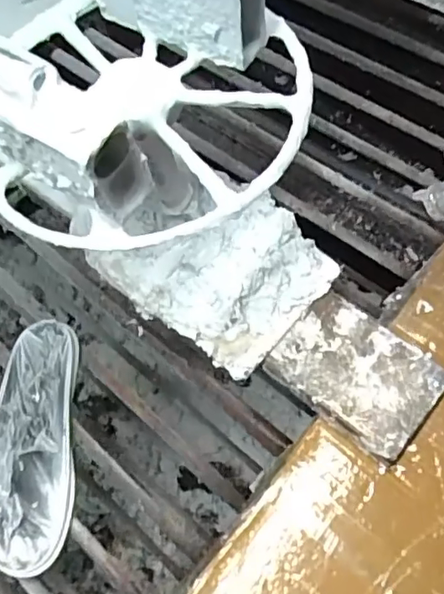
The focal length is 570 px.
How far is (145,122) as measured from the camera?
17.47 inches

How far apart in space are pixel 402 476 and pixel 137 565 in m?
0.78

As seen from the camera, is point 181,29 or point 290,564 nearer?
point 181,29

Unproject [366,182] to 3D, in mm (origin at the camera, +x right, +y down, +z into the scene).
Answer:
(306, -242, 1169)

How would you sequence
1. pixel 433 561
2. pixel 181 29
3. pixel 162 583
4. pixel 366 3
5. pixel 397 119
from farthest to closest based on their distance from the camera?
pixel 162 583 → pixel 366 3 → pixel 397 119 → pixel 433 561 → pixel 181 29

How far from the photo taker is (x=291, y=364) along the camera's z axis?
0.59 m

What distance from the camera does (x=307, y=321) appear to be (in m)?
0.60

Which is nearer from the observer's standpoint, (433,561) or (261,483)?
(433,561)

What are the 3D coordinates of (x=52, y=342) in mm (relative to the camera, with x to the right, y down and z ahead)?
(-202, 53, 695)

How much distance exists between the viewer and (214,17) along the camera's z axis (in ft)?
1.38

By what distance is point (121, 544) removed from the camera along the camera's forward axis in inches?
46.29

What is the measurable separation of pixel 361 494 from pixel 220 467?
0.66 meters

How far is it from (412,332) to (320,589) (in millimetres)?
268

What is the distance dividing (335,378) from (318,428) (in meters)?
0.05

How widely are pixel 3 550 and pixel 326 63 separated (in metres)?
0.76

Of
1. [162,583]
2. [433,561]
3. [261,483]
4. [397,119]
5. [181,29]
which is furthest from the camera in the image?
[162,583]

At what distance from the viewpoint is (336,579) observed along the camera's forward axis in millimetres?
524

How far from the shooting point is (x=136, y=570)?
1141 mm

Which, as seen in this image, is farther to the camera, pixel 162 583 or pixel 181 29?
pixel 162 583

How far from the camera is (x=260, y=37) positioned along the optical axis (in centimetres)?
45.6

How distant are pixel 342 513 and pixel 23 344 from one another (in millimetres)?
414

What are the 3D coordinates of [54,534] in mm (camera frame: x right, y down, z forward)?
(-171, 241, 606)

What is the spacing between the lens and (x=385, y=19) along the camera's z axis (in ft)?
2.83
